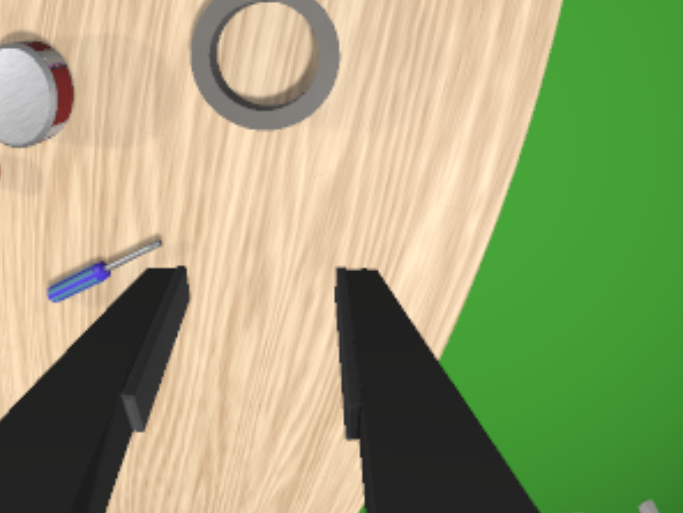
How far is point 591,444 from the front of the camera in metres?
1.85

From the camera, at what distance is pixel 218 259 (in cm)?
40.6

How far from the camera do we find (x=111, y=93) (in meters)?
0.34

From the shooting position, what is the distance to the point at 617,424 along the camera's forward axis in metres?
1.80

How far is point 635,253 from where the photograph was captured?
145.2 cm

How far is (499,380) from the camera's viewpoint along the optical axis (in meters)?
1.66
